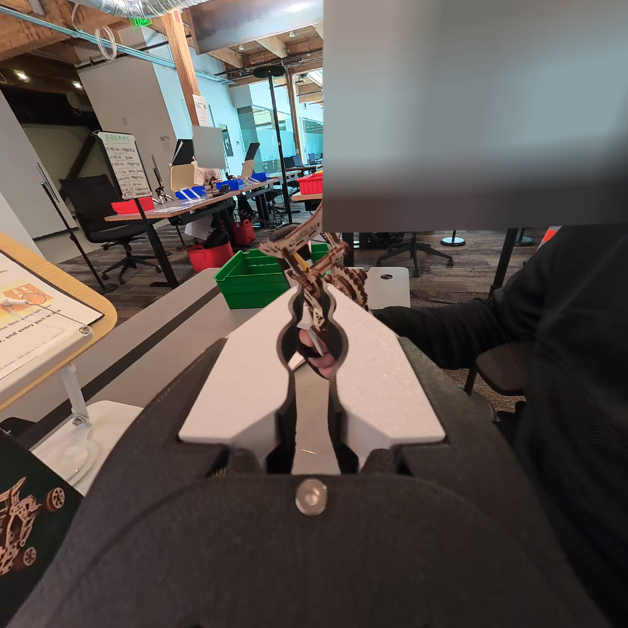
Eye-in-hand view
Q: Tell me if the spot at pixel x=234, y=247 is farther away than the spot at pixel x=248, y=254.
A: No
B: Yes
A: B
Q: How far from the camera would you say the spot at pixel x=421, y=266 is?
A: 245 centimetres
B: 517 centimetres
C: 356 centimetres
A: A
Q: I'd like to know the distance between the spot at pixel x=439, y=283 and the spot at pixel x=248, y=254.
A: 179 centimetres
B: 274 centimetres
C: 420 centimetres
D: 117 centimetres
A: A
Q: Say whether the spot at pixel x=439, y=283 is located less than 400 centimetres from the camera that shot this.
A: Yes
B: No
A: A
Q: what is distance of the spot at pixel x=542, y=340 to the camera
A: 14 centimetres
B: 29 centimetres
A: B
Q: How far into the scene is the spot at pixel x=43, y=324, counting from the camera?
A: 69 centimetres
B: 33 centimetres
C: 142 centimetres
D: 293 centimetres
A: B
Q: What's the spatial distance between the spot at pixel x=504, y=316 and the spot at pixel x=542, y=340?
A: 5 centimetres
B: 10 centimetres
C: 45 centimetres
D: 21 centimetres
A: B
